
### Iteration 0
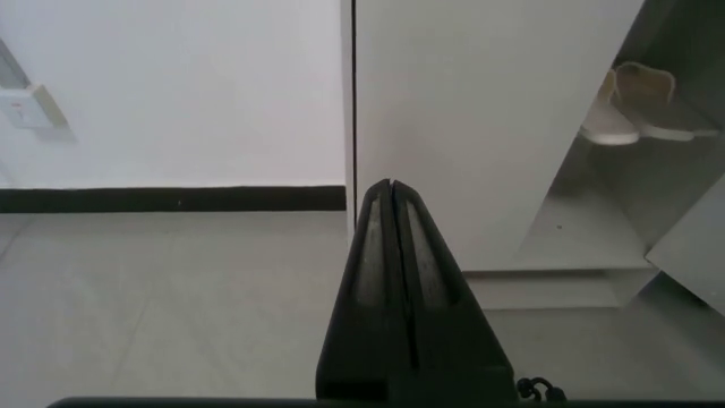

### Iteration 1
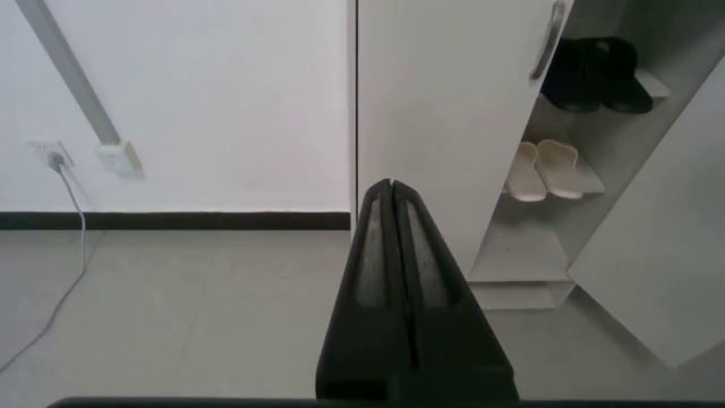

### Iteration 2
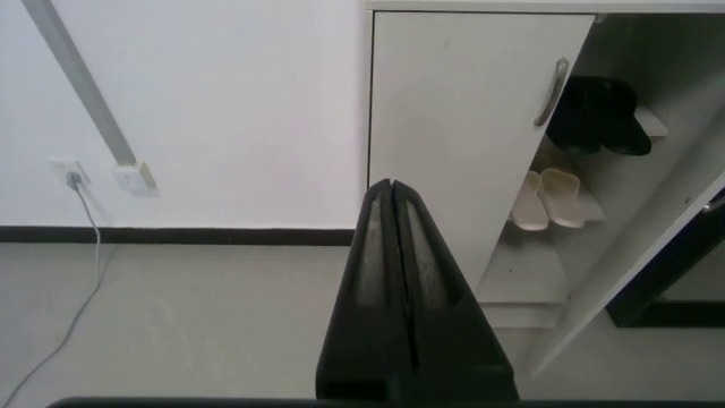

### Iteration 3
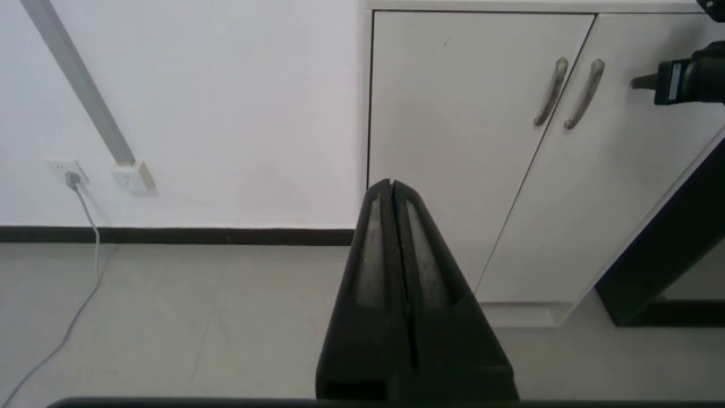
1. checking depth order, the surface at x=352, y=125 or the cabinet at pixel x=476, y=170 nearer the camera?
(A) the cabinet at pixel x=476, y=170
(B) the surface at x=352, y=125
(A) the cabinet at pixel x=476, y=170
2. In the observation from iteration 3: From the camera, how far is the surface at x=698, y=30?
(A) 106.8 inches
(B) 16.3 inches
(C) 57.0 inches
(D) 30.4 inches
(B) 16.3 inches
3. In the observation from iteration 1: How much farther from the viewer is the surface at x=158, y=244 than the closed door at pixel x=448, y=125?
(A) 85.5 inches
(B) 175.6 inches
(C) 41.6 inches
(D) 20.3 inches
(D) 20.3 inches
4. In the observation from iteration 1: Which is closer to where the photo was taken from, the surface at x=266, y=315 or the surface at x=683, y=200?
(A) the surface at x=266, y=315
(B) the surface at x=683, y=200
(B) the surface at x=683, y=200
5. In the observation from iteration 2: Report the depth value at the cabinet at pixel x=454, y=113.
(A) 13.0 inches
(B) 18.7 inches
(B) 18.7 inches
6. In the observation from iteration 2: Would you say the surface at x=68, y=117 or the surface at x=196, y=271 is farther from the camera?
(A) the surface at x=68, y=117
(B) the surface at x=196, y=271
(B) the surface at x=196, y=271
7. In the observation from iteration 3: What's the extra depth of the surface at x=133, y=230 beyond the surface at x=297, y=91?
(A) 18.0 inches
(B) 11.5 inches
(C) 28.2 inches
(B) 11.5 inches
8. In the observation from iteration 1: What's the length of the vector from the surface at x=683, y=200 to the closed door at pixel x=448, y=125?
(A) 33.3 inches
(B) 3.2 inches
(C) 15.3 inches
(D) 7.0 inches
(C) 15.3 inches
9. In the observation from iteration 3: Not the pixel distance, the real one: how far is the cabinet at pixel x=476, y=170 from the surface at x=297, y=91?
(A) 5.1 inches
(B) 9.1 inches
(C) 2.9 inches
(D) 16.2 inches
(D) 16.2 inches
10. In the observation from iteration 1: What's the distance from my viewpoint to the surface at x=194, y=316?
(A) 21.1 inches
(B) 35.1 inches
(B) 35.1 inches
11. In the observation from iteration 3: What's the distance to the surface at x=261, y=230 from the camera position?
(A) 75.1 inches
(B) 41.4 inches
(B) 41.4 inches
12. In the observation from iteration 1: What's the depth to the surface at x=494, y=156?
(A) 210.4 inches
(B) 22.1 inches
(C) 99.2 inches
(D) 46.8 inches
(B) 22.1 inches
